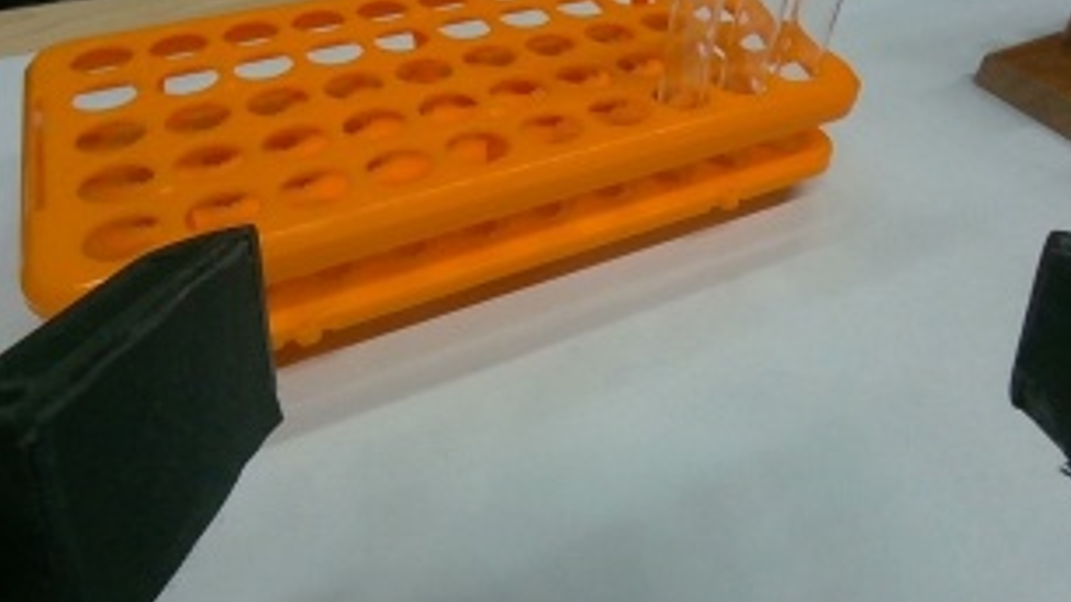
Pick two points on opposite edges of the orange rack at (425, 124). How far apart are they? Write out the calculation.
True span ≈ 24.0 cm
Edge pixels: (22, 220), (854, 82)
Apparent span = √((854 − 22)² + (220 − 82)²) = 843 px
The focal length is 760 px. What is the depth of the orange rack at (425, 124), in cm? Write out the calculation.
Distance from the camera = focal length × true span / apparent span = 760 × 24.0 / 843 = 21.6 cm
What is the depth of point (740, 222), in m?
0.267
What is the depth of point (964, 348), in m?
0.228
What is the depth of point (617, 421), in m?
0.203
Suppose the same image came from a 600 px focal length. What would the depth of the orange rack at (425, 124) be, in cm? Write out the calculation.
Distance from the camera = focal length × true span / apparent span = 600 × 24.0 / 843 = 17.1 cm
